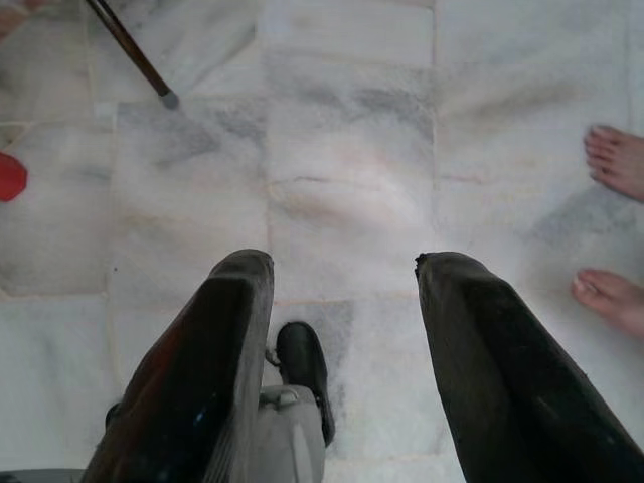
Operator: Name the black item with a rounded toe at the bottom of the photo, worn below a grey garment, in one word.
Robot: Shoe
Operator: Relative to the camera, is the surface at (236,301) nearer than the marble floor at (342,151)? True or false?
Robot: True.
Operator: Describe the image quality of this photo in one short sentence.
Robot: The image is somewhat soft and grainy, with a pale glare near the middle.
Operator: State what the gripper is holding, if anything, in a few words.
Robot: Nothing, it is empty
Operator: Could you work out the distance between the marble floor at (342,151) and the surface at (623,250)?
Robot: 47.8 centimeters.
